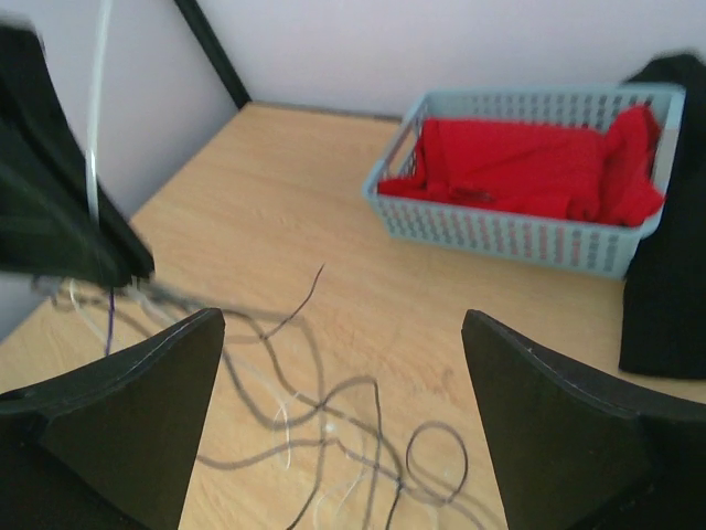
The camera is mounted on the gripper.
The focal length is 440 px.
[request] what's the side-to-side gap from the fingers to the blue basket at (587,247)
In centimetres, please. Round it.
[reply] Right: 22 centimeters
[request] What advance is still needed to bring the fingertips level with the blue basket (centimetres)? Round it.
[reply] 19 centimeters
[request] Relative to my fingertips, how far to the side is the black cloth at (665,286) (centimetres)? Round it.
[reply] Right: 27 centimeters
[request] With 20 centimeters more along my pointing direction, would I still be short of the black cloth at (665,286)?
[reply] No
